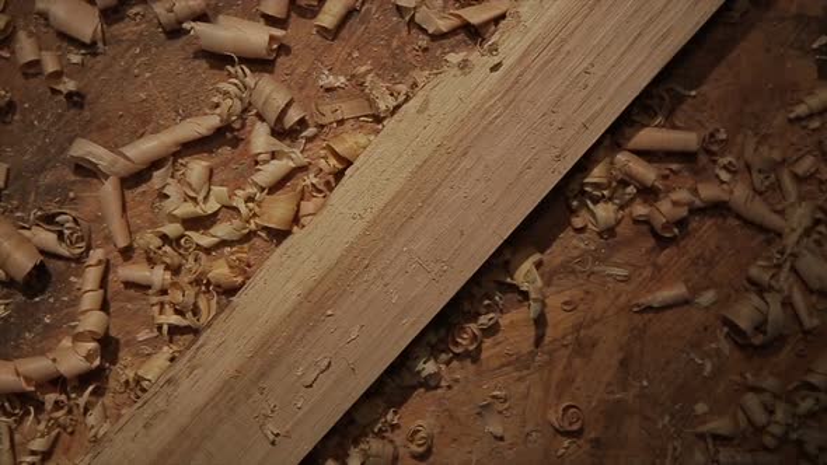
How wide does the curled wood shaving near x=142, y=147 measure? 0.013 metres
How wide does the scattered wood debris near x=237, y=37 measure? 0.017 metres
Estimate the camera's range to the curled wood shaving near x=142, y=147. 0.458 metres
In the real world, how long is the scattered wood debris near x=237, y=37? 0.045 metres
If you measured the curled wood shaving near x=142, y=147 with a tape, what would you get along its longest side? 0.071 metres
